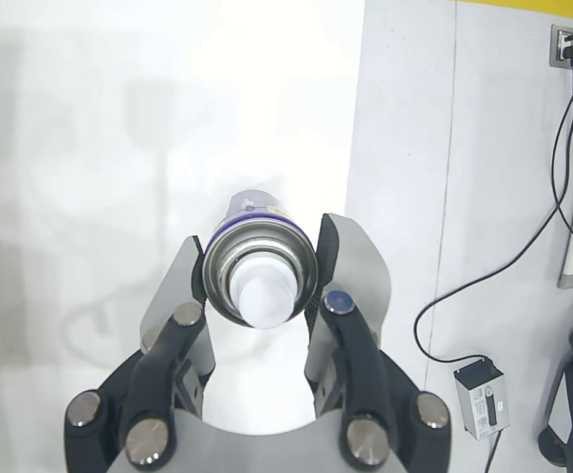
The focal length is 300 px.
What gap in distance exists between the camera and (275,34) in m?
0.184

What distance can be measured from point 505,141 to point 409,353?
0.684 m

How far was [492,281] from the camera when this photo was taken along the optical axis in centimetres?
93.3

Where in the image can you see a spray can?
[256,269]

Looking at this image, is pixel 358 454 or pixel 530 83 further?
pixel 530 83

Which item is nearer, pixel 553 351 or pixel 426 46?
pixel 426 46

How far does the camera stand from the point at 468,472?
1.120 m

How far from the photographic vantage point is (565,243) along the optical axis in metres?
0.957

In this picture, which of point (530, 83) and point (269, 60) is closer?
point (269, 60)

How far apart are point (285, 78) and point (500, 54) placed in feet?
3.079

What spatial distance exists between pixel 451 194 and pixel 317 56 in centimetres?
78.6

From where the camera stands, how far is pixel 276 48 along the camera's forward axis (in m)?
0.186

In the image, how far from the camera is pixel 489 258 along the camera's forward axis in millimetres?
911

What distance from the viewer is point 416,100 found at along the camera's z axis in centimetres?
77.8

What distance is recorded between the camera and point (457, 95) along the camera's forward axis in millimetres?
797

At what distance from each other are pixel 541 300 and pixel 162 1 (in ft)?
4.174

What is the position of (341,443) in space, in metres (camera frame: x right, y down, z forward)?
(0.012, 0.046, 0.066)

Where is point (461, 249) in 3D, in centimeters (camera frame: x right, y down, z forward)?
(50.4, 4.9, 88.5)
